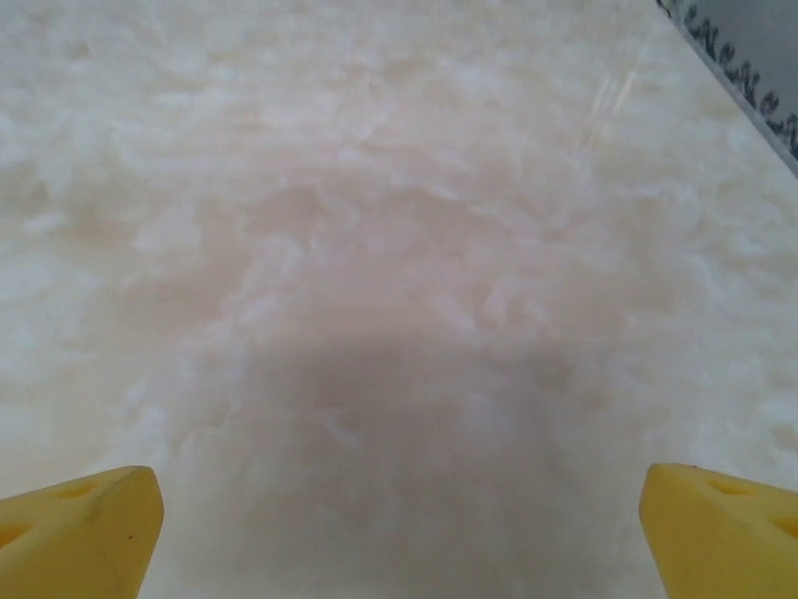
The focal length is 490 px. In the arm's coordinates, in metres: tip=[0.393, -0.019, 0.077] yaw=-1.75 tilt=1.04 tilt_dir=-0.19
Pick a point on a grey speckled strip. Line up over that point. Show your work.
Grey speckled strip: at (743, 38)
Going straight down, the gripper lands at: (397, 543)
Gap right in the image ≈ 0.235 m
Gap up in the image ≈ 0.308 m
Image right, in the arm's axes = (cos(yaw), sin(yaw)) = (cos(-1.75), sin(-1.75)) = (-0.178, -0.984)
Image up, in the arm's axes = (-sin(yaw), cos(yaw)) = (0.984, -0.178)
Move = gap right * image right + gap up * image up = 0.235 * (-0.178, -0.984) + 0.308 * (0.984, -0.178) = (0.261, -0.286) m
Target = tip + move = (0.393, -0.019) + (0.261, -0.286) = (0.654, -0.305) m
Distance to move = sqrt(0.261^2 + (-0.286)^2) = 0.387 m
Lined up to begin with (within 0.02 m)? 0.387 >= 0.02, so no
